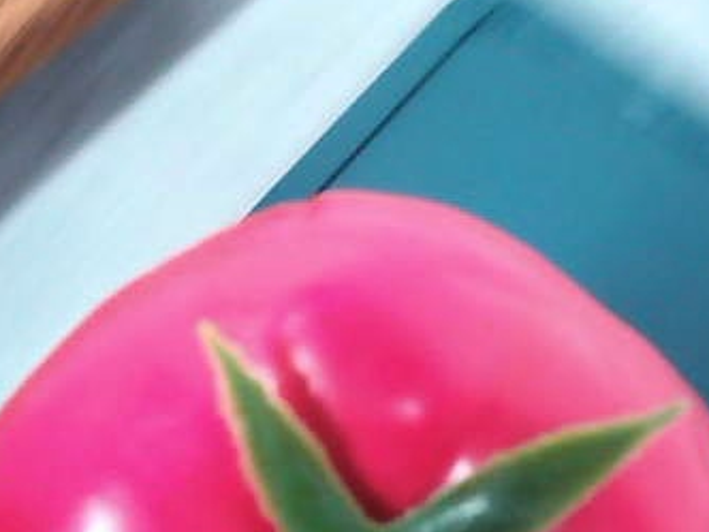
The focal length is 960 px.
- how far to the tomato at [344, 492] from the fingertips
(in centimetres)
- approximately 4.4cm
